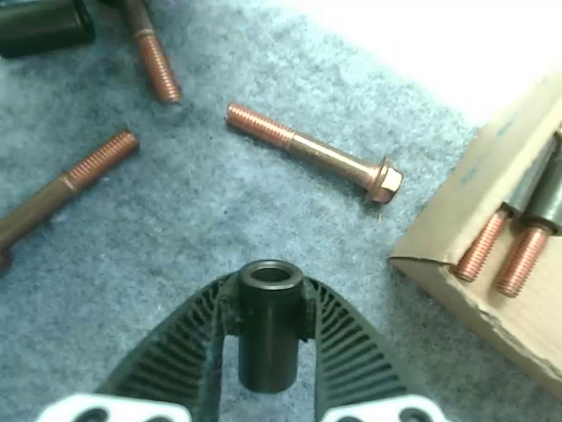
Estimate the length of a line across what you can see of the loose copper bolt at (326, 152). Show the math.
Real size ≈ 7.4 cm
Edges: (233, 103), (398, 190)
Size in pixels = √((398 − 233)² + (190 − 103)²) = 187 px
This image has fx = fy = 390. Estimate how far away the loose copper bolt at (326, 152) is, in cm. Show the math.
Depth = focal length × real size ÷ size in pixels = 390 × 7.4 ÷ 187 = 15.4 cm
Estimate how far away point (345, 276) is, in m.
0.161
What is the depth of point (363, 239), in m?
0.163
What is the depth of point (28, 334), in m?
0.148
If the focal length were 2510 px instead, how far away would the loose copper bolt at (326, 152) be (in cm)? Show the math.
Depth = focal length × real size ÷ size in pixels = 2510 × 7.4 ÷ 187 = 99.3 cm
